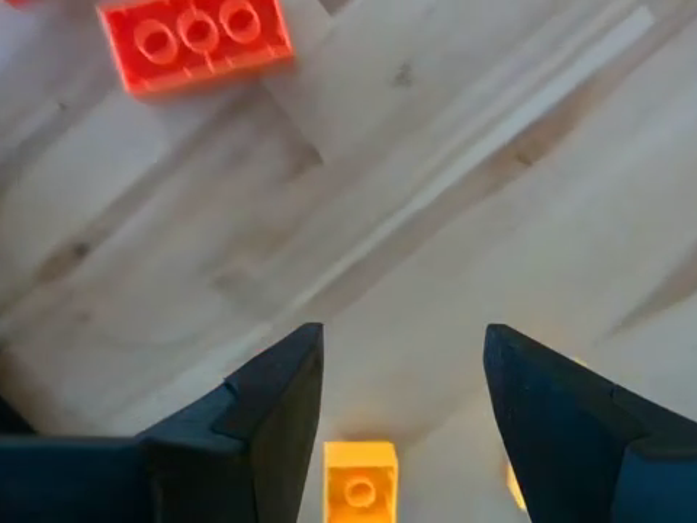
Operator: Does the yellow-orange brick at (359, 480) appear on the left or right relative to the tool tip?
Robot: Should be left.
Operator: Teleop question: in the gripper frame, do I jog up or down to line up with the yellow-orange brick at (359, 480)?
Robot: It's down in the gripper's frame.
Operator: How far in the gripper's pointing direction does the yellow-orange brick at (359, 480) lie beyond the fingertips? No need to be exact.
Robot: 7 centimeters from the fingertips.
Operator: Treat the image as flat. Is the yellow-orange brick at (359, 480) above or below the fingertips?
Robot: The yellow-orange brick at (359, 480) appears below the fingertips in the image.
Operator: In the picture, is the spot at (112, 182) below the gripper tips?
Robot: No.
